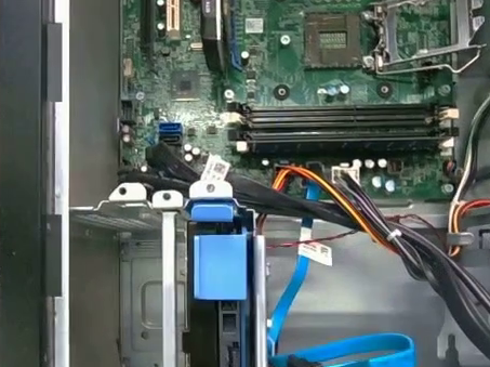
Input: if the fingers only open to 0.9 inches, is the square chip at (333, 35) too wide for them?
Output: Yes
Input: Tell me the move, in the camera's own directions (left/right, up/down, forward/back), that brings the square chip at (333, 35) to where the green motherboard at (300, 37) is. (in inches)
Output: left: 1.0, down: 0.0, forward: 0.1
